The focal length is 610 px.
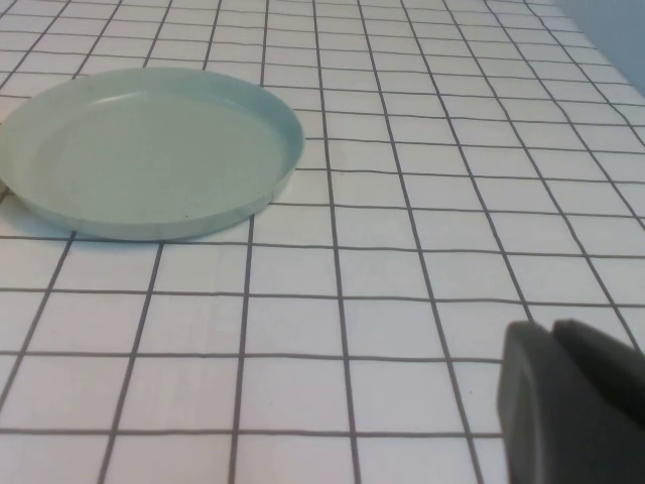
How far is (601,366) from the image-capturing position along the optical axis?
0.315ft

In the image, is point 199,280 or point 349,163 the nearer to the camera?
point 199,280

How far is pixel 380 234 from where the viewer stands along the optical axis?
14.78 inches

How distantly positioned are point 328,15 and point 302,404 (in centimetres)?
50.7

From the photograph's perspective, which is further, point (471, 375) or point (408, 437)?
point (471, 375)

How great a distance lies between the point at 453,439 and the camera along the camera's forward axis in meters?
0.267

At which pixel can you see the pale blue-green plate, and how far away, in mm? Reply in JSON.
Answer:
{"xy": [151, 151], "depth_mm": 424}

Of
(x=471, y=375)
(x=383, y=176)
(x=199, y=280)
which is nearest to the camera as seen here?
(x=471, y=375)

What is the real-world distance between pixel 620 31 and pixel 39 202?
0.581 metres

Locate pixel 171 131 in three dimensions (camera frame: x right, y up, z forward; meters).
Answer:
(-0.108, 0.090, 0.447)

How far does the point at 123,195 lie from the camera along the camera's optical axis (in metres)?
0.385

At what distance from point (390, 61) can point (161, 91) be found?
22.1 cm

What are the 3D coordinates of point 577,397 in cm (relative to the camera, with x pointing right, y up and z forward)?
(3.6, -2.0, 8.6)

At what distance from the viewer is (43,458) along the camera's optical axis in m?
0.247

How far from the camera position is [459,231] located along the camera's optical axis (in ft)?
1.256

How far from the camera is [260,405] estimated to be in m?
0.273

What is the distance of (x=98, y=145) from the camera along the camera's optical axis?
424mm

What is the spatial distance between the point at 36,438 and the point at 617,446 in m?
0.242
